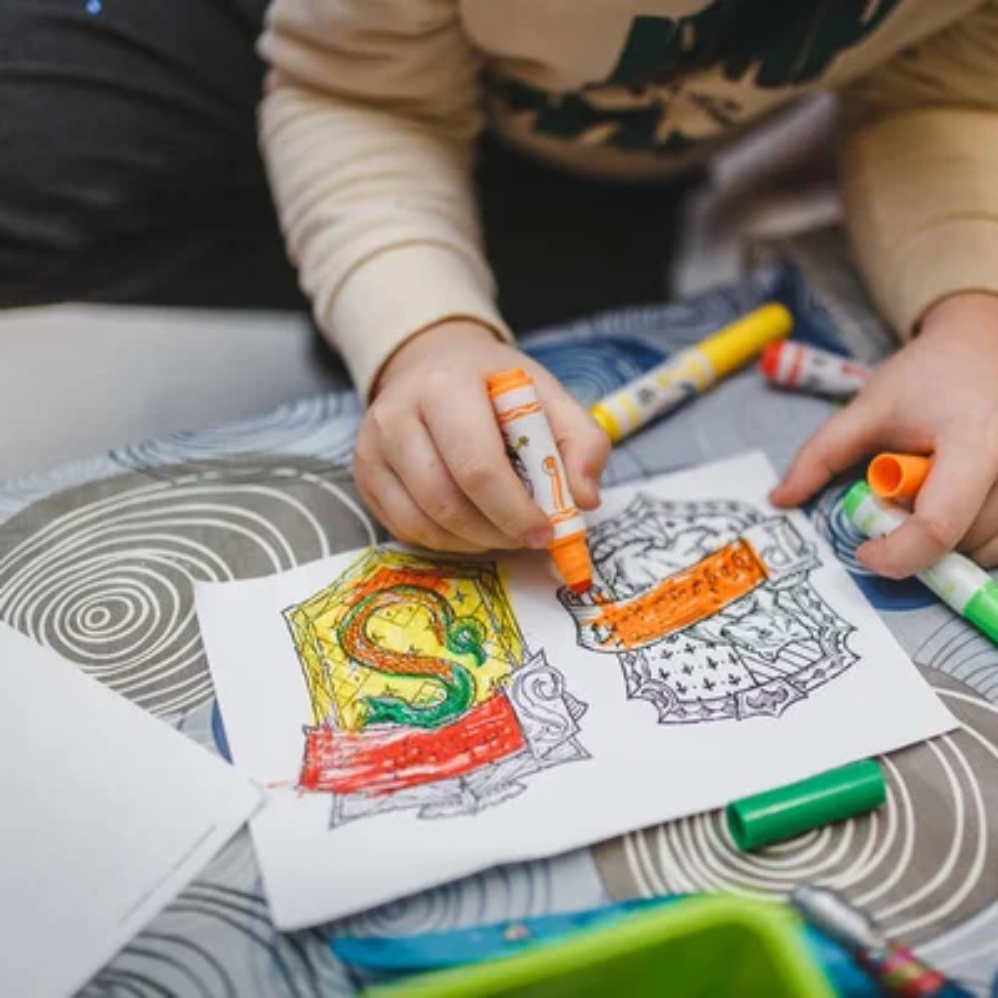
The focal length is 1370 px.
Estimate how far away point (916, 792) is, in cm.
51.6
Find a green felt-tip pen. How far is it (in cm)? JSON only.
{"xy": [989, 607], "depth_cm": 56.1}
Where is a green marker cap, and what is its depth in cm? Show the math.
Pixel: (807, 804)
Opposite edges: (729, 832), (884, 777)
Apparent size = √((884 - 729)² + (832 - 777)²) = 164 px
Physical size ≈ 6.0 cm
Distance from the camera = focal length · physical size / apparent size = 1370 · 6.0 / 164 = 50.1 cm
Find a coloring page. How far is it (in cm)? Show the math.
Pixel: (550, 687)
Opposite edges: (235, 754), (879, 620)
Apparent size = √((879 - 235)² + (754 - 620)²) = 658 px
Physical size ≈ 26.0 cm
Distance from the camera = focal length · physical size / apparent size = 1370 · 26.0 / 658 = 54.1 cm
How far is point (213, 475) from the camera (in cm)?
61.8
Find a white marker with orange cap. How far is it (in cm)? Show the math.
Pixel: (542, 472)
Opposite edges: (505, 373), (587, 590)
Apparent size = √((587 - 505)² + (590 - 373)²) = 232 px
Physical size ≈ 9.3 cm
Distance from the camera = focal length · physical size / apparent size = 1370 · 9.3 / 232 = 54.9 cm
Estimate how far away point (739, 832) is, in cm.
49.6
